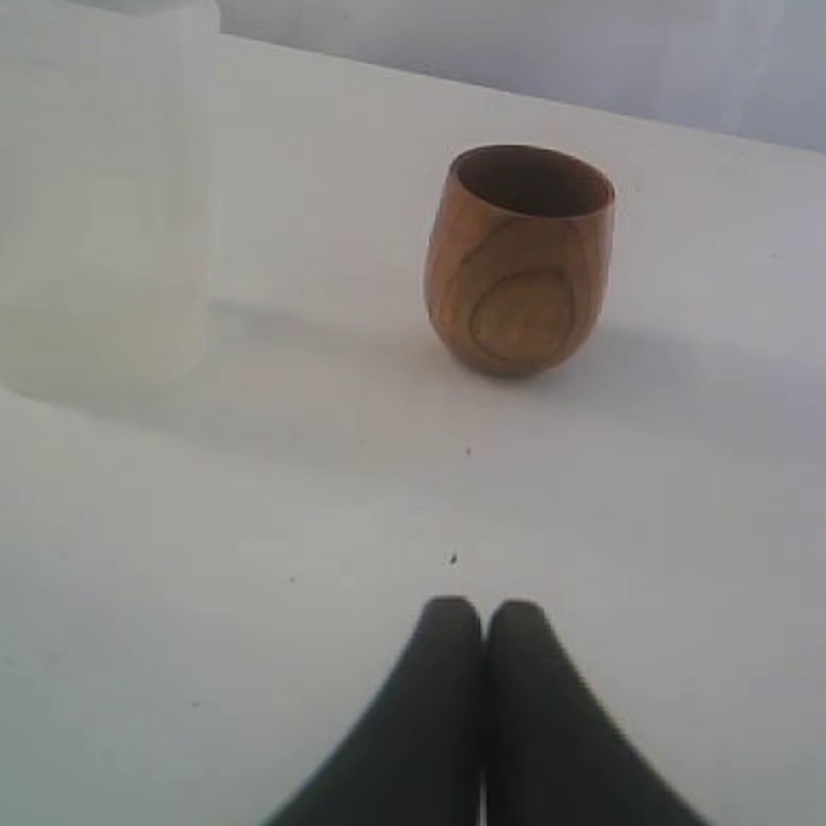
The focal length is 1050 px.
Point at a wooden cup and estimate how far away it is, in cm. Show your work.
Pixel: (515, 274)
Edge pixels: (501, 374), (534, 148)
Apparent size = sqrt((534 - 501)^2 + (374 - 148)^2) = 228 px
True size ≈ 9.3 cm
Depth = focal length * true size / apparent size = 1050 * 9.3 / 228 = 42.8 cm
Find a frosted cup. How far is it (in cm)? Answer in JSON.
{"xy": [56, 71], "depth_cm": 30.6}
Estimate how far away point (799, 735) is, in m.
0.308
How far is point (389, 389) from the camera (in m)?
0.424
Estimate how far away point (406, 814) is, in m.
0.074
